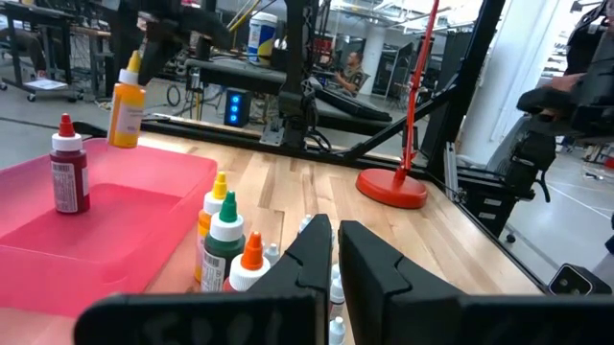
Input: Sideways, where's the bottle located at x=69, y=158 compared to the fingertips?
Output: left: 30 centimeters
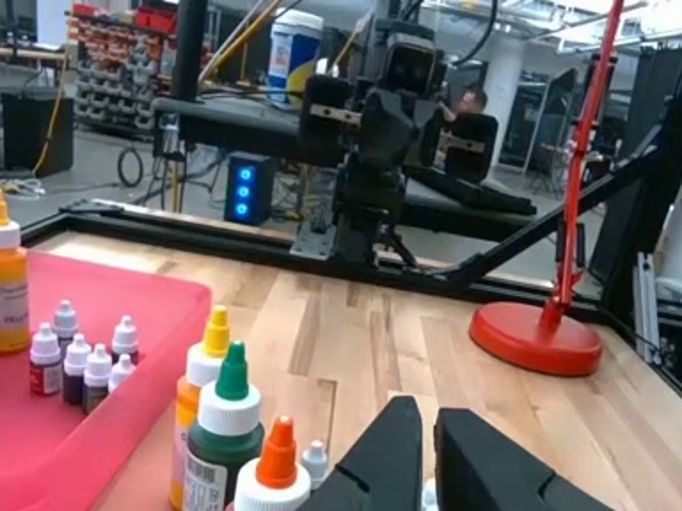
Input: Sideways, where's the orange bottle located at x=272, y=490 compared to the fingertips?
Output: left: 5 centimeters
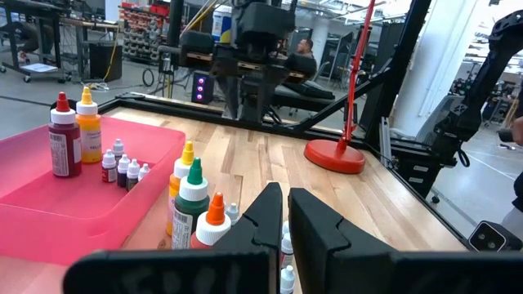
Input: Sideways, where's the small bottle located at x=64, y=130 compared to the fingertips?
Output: left: 29 centimeters
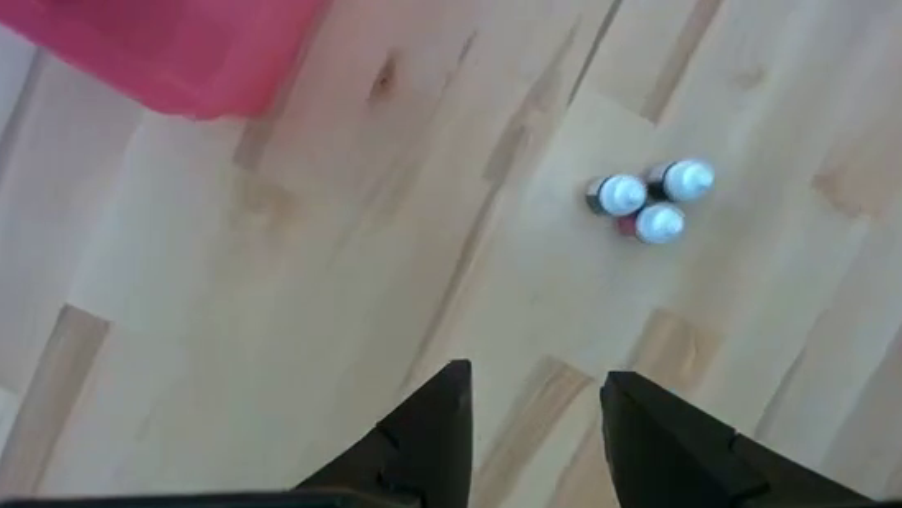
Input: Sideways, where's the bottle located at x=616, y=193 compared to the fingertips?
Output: right: 4 centimeters
